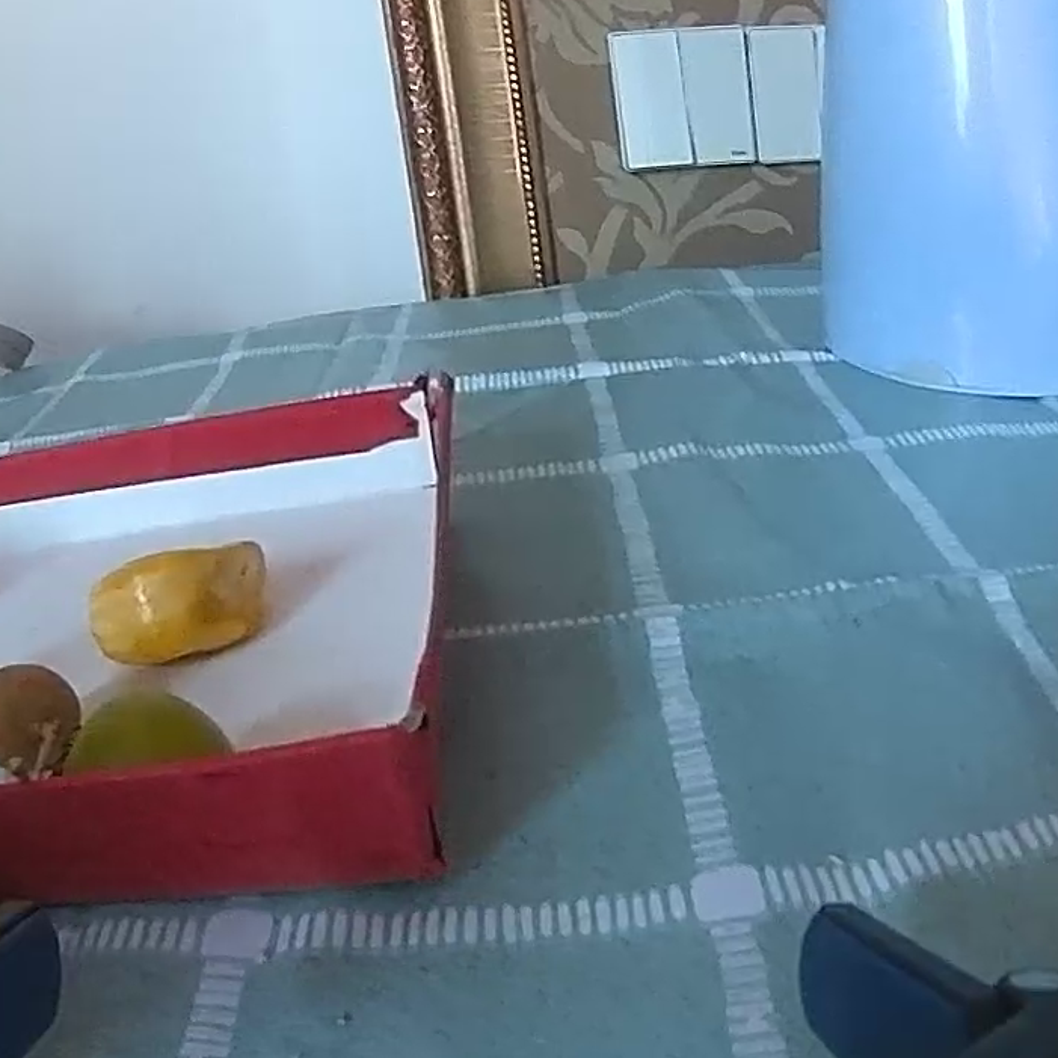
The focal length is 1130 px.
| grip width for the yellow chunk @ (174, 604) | 3 cm |
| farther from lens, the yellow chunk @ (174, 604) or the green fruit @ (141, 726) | the yellow chunk |
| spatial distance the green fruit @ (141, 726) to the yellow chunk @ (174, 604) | 7 cm |
